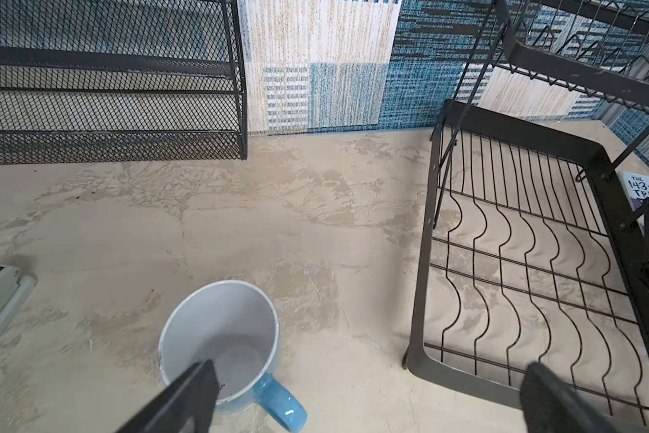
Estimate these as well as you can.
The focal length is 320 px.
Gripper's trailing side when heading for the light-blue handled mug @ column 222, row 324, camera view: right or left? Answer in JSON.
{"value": "right"}
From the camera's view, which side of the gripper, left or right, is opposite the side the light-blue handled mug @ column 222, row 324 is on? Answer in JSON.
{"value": "right"}
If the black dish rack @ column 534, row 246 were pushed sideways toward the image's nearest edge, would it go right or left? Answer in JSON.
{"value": "right"}
